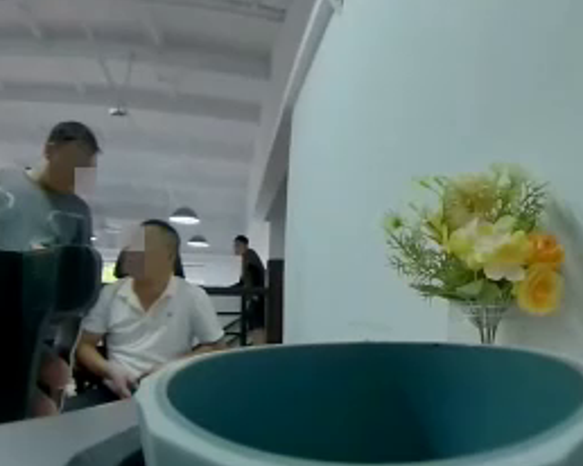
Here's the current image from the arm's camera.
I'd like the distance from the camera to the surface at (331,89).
approximately 4.0 ft

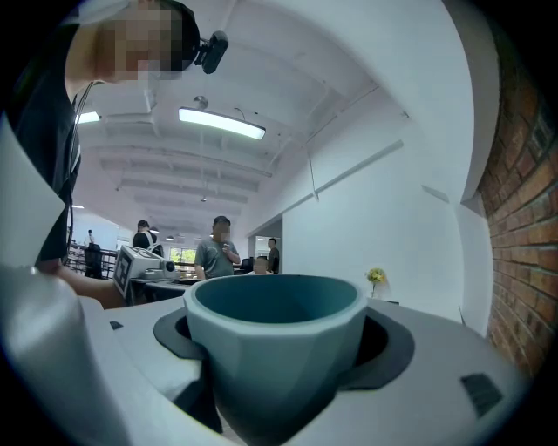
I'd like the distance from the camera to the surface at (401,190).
approximately 2.9 ft

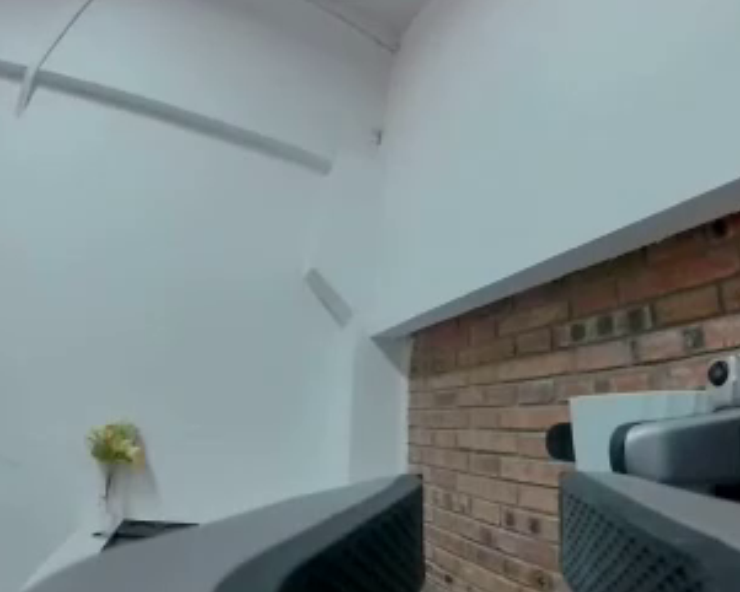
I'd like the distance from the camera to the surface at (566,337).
approximately 2.2 ft

